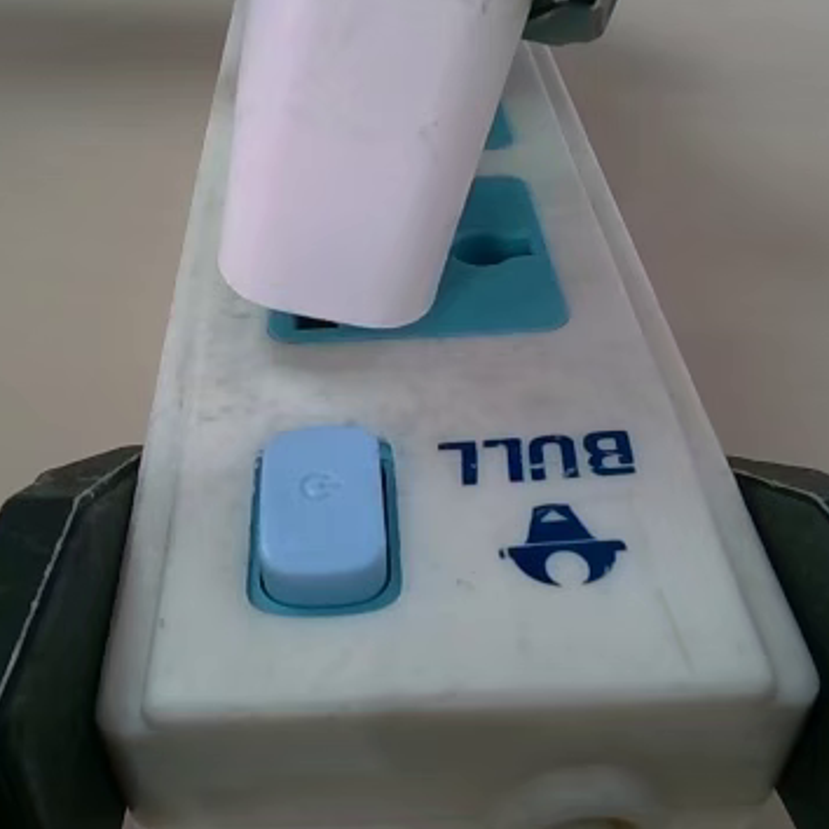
the on-screen vertical direction for getting the charger at [366, 90] to the blue socket at [516, 296] is down
The answer for where the charger at [366, 90] is vertically in the image relative to the blue switch at [317, 516] is up.
For the blue socket at [516, 296] to get to the blue switch at [317, 516], it must be dragged across the image to the left.
For the blue socket at [516, 296] to get to the charger at [366, 90], it must be dragged across the image to the left.
